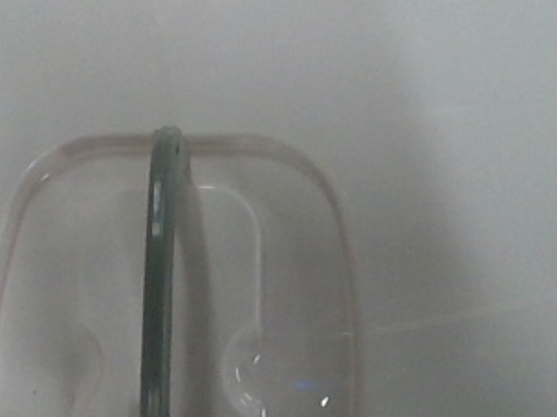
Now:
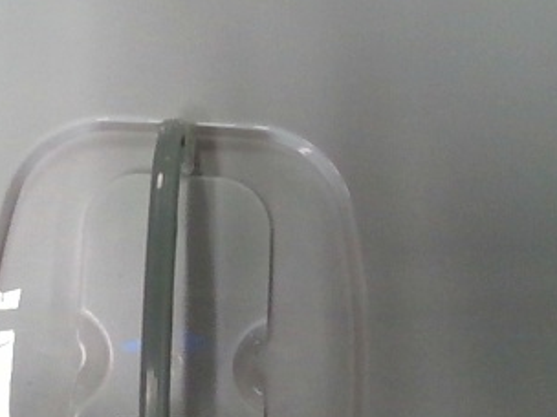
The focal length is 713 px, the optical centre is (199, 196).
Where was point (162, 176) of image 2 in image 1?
moved
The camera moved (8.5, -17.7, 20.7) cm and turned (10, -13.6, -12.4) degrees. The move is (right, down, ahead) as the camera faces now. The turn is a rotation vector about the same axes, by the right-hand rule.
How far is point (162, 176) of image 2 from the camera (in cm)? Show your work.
Same point in image 1: it moved, so can't triangulate
Depth by eye: about 17.8 cm
